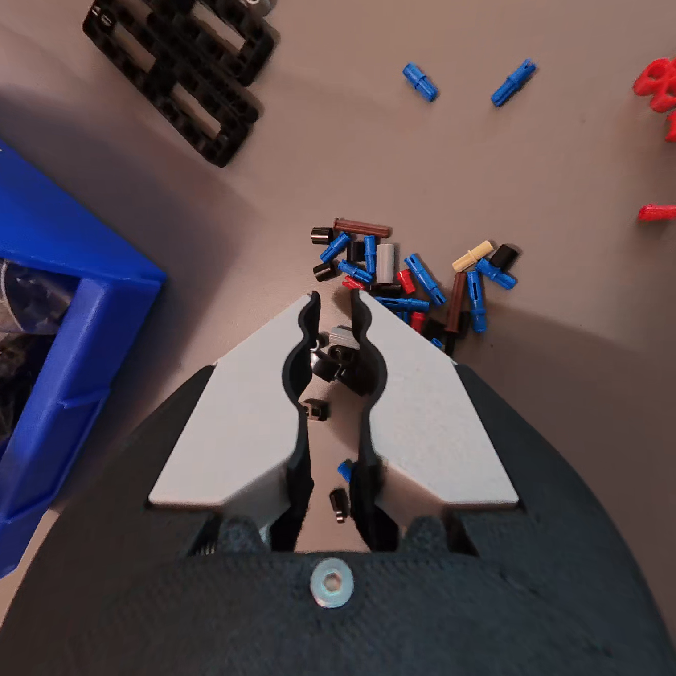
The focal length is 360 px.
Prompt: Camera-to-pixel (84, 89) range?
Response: 190 millimeters

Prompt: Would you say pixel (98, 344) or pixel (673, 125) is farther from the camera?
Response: pixel (98, 344)

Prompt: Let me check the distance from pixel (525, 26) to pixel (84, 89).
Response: 214 millimeters

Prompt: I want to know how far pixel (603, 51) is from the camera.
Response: 124 millimeters

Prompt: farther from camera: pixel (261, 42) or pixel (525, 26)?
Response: pixel (261, 42)

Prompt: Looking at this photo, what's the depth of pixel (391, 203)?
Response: 151 millimeters

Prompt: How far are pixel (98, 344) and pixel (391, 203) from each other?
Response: 137 millimeters

